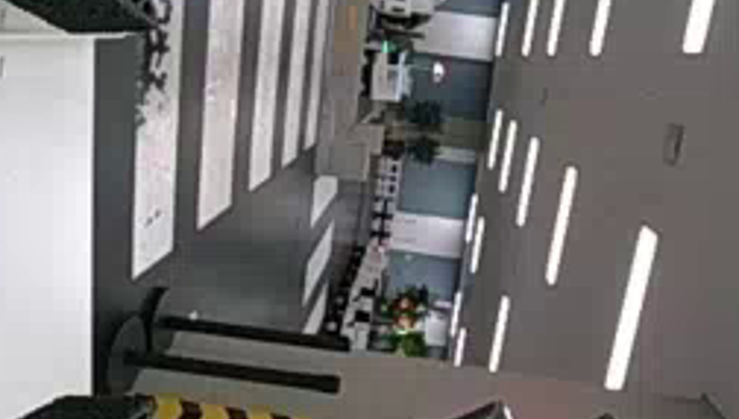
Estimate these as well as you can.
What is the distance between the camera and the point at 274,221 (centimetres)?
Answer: 513 centimetres.
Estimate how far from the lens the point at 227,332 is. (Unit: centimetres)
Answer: 292 centimetres.
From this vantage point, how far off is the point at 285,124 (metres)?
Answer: 5.01 metres.
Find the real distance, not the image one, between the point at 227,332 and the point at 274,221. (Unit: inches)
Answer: 89 inches.
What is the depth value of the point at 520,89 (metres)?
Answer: 10.62 metres.
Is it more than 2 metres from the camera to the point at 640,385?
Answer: Yes.
